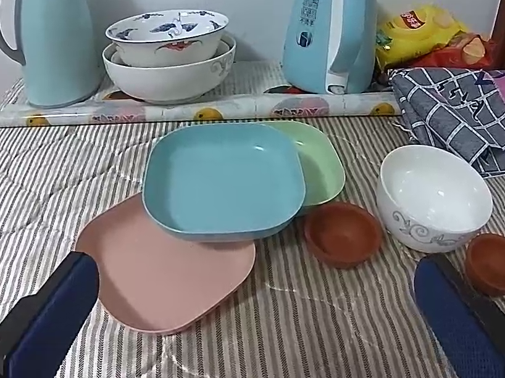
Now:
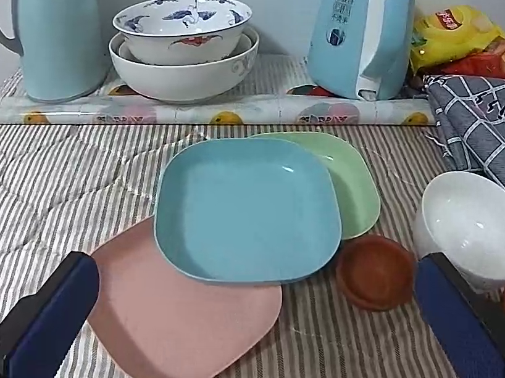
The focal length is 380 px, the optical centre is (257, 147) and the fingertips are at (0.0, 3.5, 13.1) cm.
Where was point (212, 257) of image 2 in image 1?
[193, 221]
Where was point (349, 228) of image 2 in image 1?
[316, 195]
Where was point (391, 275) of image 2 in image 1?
[358, 238]
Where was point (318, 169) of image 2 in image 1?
[285, 143]
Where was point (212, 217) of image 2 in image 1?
[194, 189]
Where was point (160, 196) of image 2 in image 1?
[147, 173]
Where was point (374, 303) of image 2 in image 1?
[343, 262]
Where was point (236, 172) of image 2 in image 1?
[214, 152]
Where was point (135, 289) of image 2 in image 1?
[127, 253]
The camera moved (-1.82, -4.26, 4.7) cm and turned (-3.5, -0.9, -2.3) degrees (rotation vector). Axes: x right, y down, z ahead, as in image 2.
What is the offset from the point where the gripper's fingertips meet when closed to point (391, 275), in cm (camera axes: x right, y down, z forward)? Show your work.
In image 1: (358, 238)
Lens distortion: too large to triangulate
Estimated depth ≈ 30.1 cm
Right of the camera ≈ 11.5 cm
Down from the camera ≈ 11.1 cm
Offset = (right, down, depth) - fingertips = (11.5, 11.1, 30.1) - (0.0, 3.5, 13.1) = (11.5, 7.6, 17.0) cm
Between the fingers? no
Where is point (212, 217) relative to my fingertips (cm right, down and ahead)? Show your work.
In image 1: (194, 189)
Lens distortion: small
With the camera's turn undone = (194, 189) rotated by (3.5, 0.9, 2.3) degrees = (199, 163)
Shift in y = 163 - 217 = -54 px
Pixels from centre = 163 - 147 = 16 px
Depth = (focal length * move down - pixels from centre * move ahead) / shift = (380 * (-4.26) - 16 * 4.7) / (-54) = (-1618.8 - 75.2) / (-54) = -1694 / (-54) = 31.4 cm
Right of the camera = (x - centre x) * depth / focal length = (212 - 257) * 31.4 / 380 = -3.7 cm
Down from the camera = (y - centre y) * depth / focal length = (217 - 147) * 31.4 / 380 = 5.8 cm
Offset = (right, down, depth) - fingertips = (-3.7, 5.8, 31.4) - (0.0, 3.5, 13.1) = (-3.7, 2.3, 18.3) cm
Between the fingers? no
